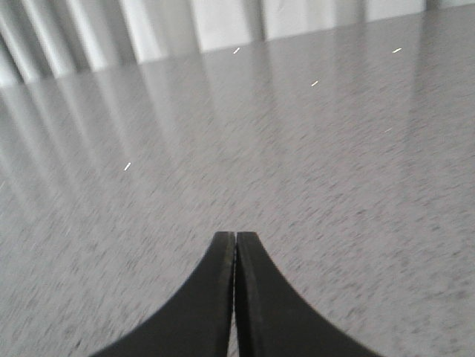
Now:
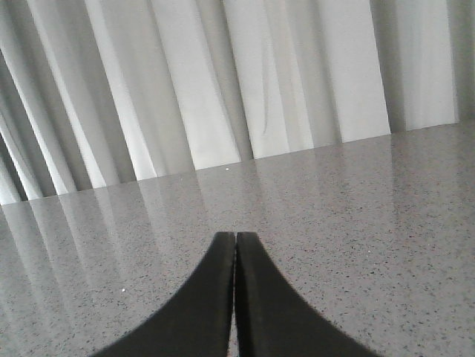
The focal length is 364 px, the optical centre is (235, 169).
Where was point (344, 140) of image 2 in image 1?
[369, 18]
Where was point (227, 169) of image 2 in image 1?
[236, 51]
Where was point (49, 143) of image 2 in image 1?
[42, 16]
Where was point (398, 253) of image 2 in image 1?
[421, 131]
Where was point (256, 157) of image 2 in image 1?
[269, 36]
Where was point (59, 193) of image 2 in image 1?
[58, 76]
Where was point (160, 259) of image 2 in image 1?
[167, 136]
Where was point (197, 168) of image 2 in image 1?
[203, 48]
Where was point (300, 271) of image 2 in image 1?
[314, 148]
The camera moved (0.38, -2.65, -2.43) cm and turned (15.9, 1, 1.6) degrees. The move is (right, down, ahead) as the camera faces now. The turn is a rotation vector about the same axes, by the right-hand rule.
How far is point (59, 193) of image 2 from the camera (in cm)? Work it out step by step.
Same point in image 1: (58, 76)
Lens distortion: small
Without the rotation = (58, 76) rotated by (-15.9, -1, -1.6) degrees = (54, 184)
Disparity in y = 184 - 193 = -9 px, too small to triangulate
Depth by eye ≈ 84.8 cm
